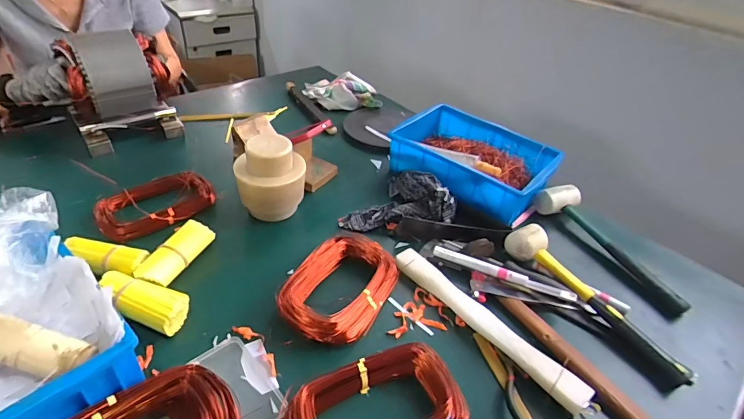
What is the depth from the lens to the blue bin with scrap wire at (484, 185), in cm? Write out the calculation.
Opposite edges: (399, 124), (539, 191)
Physical size across the view ≈ 31.3 cm
Apparent size = √((539 - 399)² + (191 - 124)²) = 155 px
Focal length ≈ 410 px
Distance = focal length × physical size / apparent size = 410 × 31.3 / 155 = 82.8 cm
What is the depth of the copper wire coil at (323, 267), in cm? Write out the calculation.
Opposite edges: (376, 242), (306, 337)
Physical size across the view ≈ 16.3 cm
Apparent size = √((376 - 306)² + (337 - 242)²) = 118 px
Distance = focal length × physical size / apparent size = 410 × 16.3 / 118 = 56.6 cm
